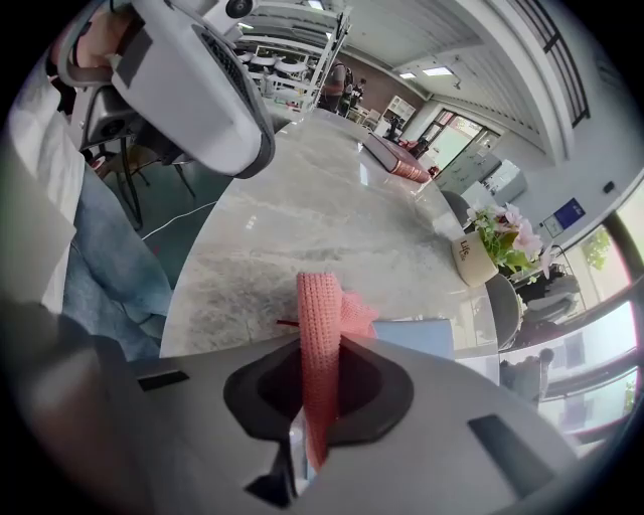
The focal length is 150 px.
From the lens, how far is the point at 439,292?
213mm

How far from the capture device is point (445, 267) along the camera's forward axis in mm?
260

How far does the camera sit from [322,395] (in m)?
0.065

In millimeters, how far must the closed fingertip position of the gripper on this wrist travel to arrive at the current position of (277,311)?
34

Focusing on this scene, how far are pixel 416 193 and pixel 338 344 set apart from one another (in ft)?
1.527

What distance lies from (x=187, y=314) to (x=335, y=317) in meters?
0.109

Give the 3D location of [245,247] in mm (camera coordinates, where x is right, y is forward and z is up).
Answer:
(-73, 130, 7)

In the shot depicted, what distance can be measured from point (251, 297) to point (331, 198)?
0.551 feet

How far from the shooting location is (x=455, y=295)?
0.232m

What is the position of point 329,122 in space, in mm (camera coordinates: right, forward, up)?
(18, 443, 482)

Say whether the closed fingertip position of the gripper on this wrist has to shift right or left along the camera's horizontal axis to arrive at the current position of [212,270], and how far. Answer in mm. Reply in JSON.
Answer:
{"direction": "left", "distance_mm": 86}

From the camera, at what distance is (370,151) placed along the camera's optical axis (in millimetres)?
405

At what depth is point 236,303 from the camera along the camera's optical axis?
10.7 cm

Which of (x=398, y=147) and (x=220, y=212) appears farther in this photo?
(x=398, y=147)

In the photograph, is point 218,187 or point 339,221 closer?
point 339,221

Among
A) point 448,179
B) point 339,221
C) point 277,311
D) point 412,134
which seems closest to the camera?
point 277,311

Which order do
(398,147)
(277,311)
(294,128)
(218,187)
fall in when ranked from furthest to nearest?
(218,187), (398,147), (294,128), (277,311)

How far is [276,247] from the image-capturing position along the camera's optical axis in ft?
0.468

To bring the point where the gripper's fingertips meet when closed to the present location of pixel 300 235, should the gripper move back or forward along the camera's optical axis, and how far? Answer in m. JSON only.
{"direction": "forward", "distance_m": 0.054}

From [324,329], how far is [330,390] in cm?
3.7

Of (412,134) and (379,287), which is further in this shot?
(412,134)

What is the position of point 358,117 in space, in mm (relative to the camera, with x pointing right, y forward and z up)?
(923, 3195, 3739)

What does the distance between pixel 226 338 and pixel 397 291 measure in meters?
0.185

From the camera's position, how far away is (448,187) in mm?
2442

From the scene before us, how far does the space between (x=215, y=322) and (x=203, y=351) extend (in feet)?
0.077

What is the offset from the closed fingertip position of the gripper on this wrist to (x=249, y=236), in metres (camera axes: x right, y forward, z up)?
(-0.065, 0.030, 0.071)

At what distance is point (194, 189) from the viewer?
0.955 m
